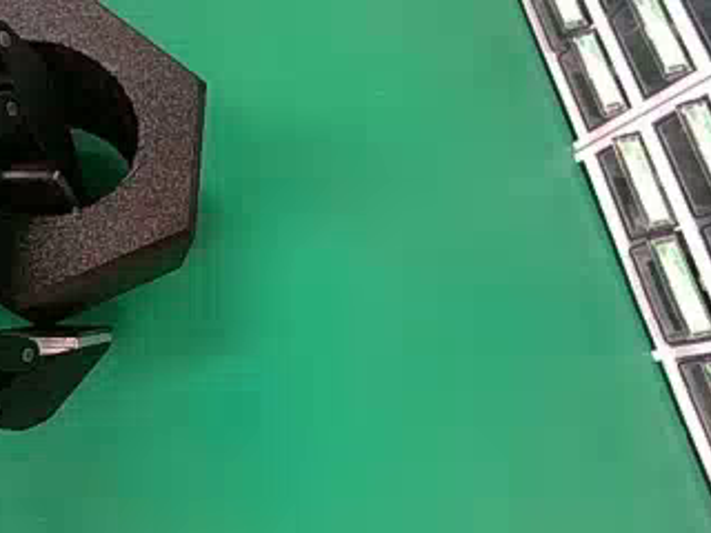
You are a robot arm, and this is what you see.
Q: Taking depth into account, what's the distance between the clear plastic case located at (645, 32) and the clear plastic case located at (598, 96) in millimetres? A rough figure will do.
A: Around 49 mm.
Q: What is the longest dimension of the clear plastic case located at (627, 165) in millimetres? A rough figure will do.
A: Roughly 74 mm.
